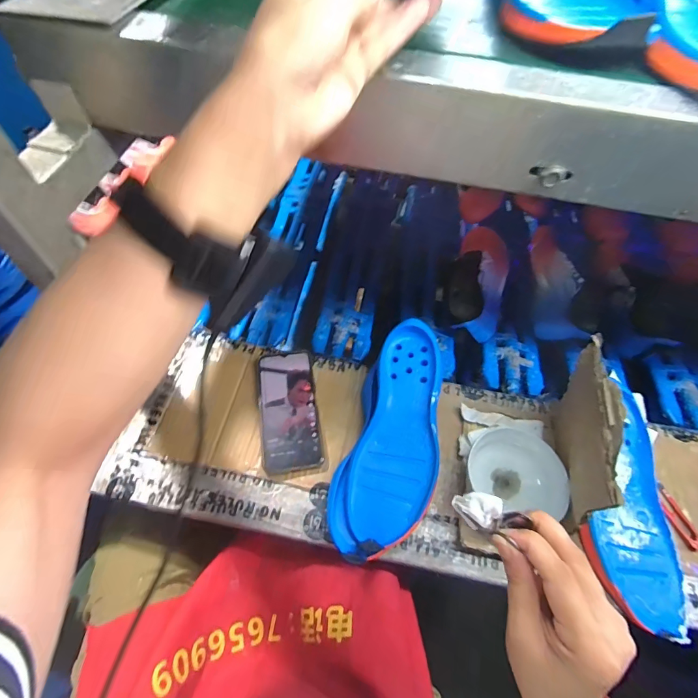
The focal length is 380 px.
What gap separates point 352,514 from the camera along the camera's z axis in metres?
0.434

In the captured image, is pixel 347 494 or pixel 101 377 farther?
pixel 347 494

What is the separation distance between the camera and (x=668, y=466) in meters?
0.526

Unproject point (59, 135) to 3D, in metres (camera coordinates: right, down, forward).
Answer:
(-0.261, -0.193, 0.331)

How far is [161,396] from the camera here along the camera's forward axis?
0.524m

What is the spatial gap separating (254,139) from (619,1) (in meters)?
0.357

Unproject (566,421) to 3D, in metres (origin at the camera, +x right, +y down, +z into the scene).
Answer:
(0.259, 0.086, 0.468)

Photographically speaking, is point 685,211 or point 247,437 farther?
point 247,437

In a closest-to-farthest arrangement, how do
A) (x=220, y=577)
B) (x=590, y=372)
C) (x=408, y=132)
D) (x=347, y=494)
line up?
(x=408, y=132), (x=590, y=372), (x=347, y=494), (x=220, y=577)

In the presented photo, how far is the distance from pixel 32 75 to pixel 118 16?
10.3 cm

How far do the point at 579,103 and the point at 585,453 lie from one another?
1.043ft

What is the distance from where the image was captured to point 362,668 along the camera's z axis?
0.416 metres

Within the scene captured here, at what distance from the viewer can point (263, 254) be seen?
0.238m

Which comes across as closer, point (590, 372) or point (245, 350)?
point (590, 372)

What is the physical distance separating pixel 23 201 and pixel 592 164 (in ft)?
1.457

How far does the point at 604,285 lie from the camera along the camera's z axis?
64.5 centimetres

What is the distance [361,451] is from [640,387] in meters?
0.497

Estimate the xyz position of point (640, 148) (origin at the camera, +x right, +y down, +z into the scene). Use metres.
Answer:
(0.214, -0.147, 0.279)

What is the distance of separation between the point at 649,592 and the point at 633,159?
41.3 cm

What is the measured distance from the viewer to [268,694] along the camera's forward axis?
42.9cm

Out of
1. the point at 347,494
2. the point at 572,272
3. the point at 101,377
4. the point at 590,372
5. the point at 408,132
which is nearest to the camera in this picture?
the point at 101,377

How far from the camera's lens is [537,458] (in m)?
0.465

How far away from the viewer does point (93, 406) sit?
7.40 inches
